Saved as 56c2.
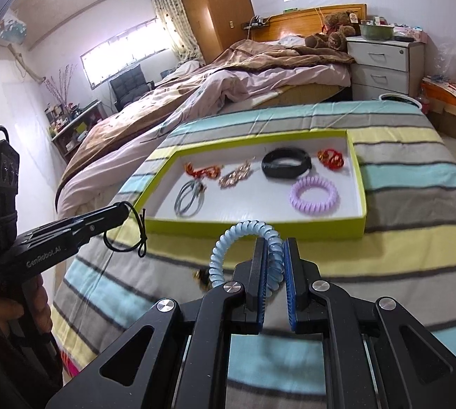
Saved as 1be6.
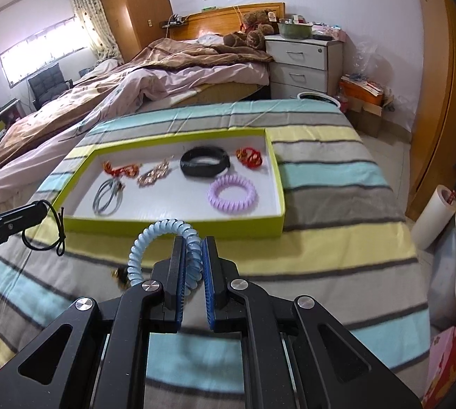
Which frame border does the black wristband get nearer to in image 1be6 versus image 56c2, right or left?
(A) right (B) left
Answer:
(B)
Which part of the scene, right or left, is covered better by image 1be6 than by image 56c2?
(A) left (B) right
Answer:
(B)
